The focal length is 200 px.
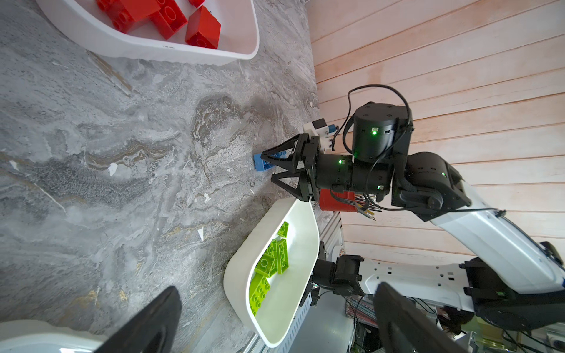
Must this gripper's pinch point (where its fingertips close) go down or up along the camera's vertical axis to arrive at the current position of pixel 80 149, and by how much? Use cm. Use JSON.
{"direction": "up", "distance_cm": 8.0}

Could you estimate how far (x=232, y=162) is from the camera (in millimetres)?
343

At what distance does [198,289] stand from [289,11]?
2.111 ft

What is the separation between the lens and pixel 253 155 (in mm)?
390

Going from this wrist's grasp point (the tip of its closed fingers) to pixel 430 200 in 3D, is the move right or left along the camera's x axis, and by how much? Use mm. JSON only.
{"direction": "right", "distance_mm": 199}

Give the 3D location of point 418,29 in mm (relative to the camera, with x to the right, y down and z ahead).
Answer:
(399, -399, 550)

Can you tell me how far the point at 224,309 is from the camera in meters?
0.318

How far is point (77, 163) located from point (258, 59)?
350mm

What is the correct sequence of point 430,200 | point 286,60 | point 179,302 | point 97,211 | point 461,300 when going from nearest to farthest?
point 179,302, point 97,211, point 430,200, point 461,300, point 286,60

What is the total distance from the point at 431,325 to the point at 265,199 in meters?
0.358

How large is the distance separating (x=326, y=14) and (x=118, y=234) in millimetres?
800

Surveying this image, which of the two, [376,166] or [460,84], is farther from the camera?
[460,84]

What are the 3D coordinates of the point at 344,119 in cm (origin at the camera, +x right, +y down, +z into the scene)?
(25.0, -21.4, 71.7)

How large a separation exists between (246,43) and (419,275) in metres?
0.521

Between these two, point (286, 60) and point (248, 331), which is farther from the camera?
point (286, 60)

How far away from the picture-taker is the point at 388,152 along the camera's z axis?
0.269 meters

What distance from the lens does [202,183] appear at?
0.293m

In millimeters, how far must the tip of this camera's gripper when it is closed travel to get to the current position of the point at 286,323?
314

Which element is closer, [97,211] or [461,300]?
[97,211]

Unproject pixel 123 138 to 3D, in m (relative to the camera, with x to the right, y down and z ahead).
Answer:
(-0.166, -0.045, 0.215)

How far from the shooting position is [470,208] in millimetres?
259

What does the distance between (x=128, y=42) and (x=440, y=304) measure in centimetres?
60.3

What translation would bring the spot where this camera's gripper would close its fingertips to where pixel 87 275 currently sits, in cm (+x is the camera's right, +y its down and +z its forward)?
(-17.9, 3.2, 9.4)

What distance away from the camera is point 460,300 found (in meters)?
0.349

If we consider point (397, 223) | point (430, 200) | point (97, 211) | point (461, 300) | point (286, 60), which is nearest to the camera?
point (97, 211)

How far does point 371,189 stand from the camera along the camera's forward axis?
30.0cm

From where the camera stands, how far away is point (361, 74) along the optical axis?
65.3 cm
